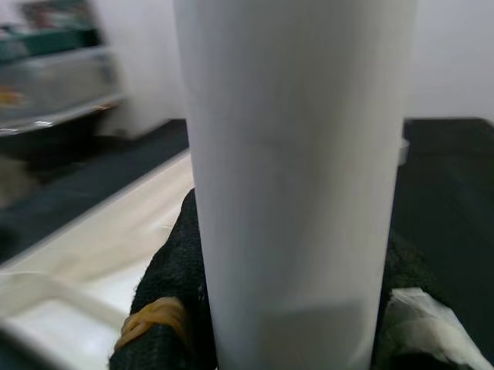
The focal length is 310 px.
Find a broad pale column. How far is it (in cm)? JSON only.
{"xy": [296, 81], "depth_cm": 4.9}
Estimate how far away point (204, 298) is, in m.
0.061
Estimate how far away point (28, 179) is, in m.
0.787
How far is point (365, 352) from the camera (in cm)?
6.0
